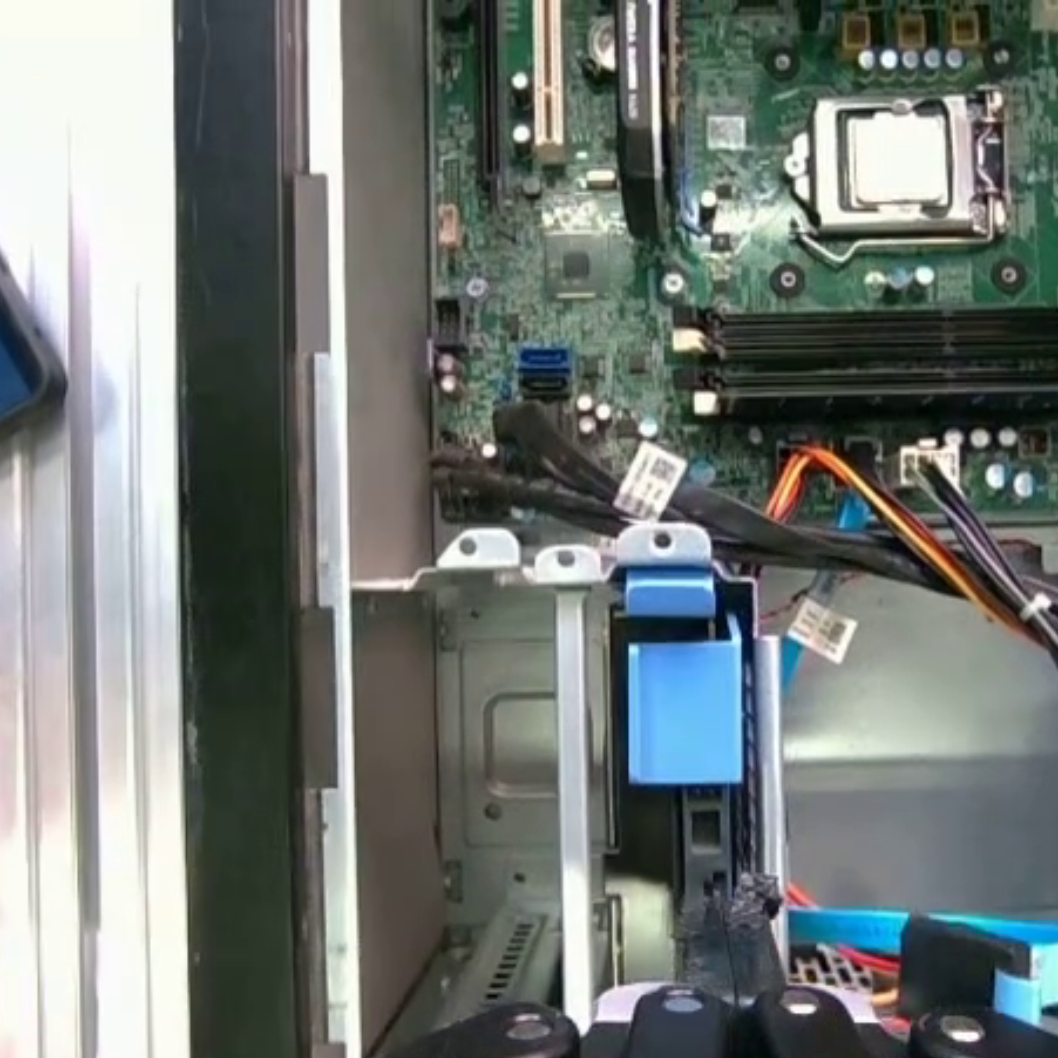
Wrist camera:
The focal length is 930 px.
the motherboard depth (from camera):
32 cm
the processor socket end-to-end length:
7 cm
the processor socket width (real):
5 cm
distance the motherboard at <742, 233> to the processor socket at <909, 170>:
6 cm
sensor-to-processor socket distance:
31 cm
